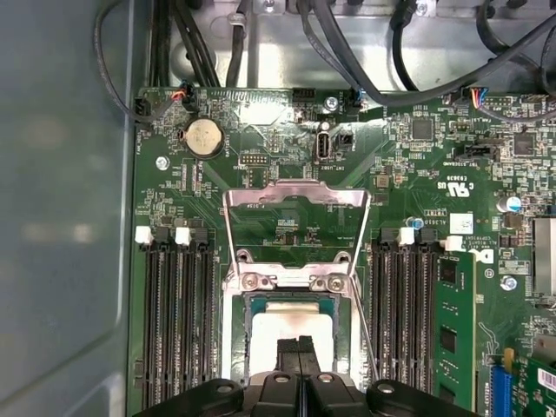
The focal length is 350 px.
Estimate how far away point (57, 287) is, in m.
0.133
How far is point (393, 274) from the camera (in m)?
0.188
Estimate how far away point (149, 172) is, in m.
0.194
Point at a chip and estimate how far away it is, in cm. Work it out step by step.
Position in the image: (524, 141)
Opposite edges: (524, 133), (524, 155)
Span in the image = 155 - 133 = 22 px
Physical span ≈ 1.2 cm
Depth = focal length × physical span / span in the image = 350 × 1.2 / 22 = 19.1 cm
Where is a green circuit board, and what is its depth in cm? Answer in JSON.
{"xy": [443, 165], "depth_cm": 19.3}
